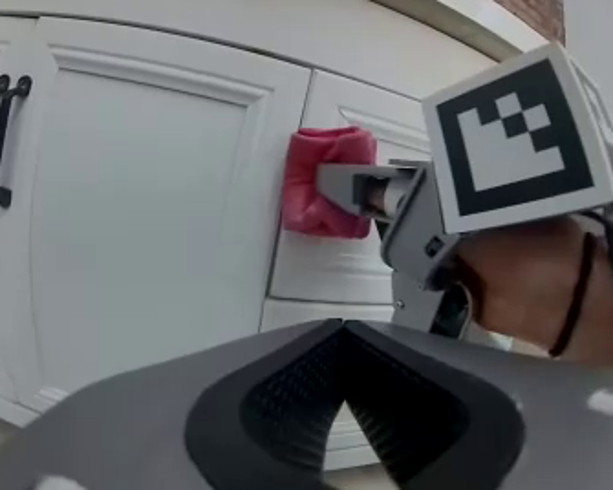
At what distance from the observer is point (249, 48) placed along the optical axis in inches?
8.25

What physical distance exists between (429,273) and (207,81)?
0.761 ft

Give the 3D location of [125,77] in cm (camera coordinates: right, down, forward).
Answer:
(-16.8, -14.1, 19.8)

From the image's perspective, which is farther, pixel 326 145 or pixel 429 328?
pixel 326 145

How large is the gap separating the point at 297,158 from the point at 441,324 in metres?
0.162

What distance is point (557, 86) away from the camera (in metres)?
0.065

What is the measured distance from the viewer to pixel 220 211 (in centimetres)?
24.8

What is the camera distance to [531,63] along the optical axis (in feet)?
0.228

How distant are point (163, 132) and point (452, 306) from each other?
0.851 feet

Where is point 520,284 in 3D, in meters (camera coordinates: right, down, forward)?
(0.101, 0.023, 0.112)

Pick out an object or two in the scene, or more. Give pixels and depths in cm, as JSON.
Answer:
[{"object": "cloth", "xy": [304, 189], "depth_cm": 22.6}]

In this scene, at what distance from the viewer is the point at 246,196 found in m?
0.247

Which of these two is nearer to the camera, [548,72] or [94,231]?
[548,72]

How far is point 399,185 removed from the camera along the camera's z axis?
143 millimetres

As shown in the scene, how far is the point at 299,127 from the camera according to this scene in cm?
23.7

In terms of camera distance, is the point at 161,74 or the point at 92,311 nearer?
the point at 161,74

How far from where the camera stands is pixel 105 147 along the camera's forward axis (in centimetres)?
21.3

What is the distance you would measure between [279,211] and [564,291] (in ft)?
0.720
